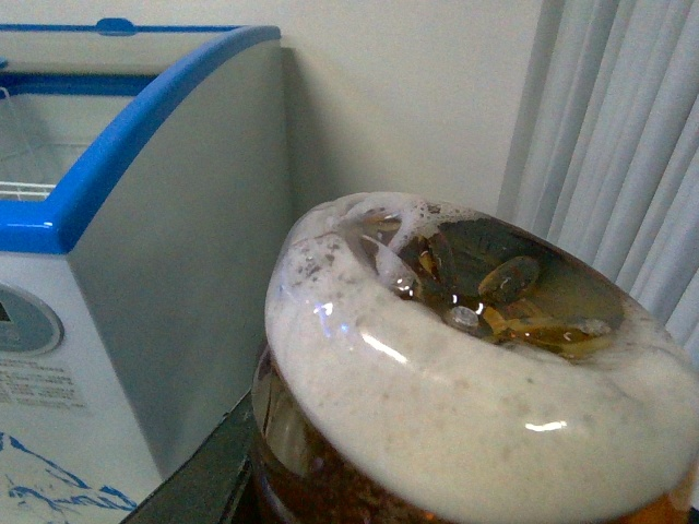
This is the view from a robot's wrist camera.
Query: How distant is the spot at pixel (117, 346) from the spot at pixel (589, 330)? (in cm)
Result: ~34.1 centimeters
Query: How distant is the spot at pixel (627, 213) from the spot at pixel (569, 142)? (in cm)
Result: ~16.3 centimeters
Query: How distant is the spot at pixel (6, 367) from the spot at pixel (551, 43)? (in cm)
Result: ~75.7 centimeters
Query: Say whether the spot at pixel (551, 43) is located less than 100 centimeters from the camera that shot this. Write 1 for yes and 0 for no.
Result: 1
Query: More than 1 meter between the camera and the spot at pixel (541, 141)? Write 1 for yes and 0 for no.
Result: 0
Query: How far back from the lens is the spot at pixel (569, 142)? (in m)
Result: The depth is 0.541 meters.
